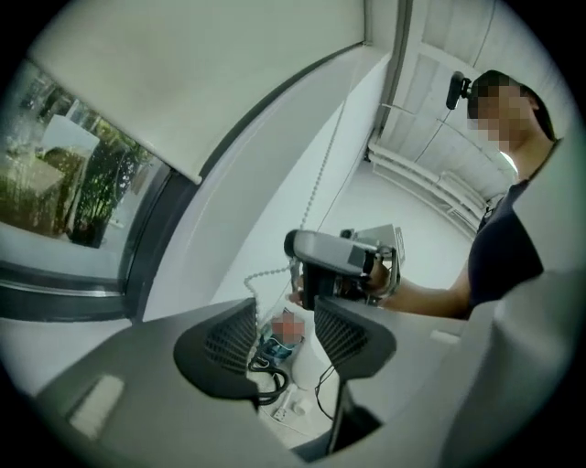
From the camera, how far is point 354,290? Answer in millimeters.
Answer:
Maybe 161 mm.
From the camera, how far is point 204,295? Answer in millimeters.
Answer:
Maybe 272 mm.
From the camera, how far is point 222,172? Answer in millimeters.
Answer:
Maybe 331 mm.
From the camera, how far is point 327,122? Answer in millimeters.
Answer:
Maybe 295 mm.
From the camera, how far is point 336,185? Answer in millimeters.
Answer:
Maybe 796 mm.
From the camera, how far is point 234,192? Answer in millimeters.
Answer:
Maybe 305 mm.
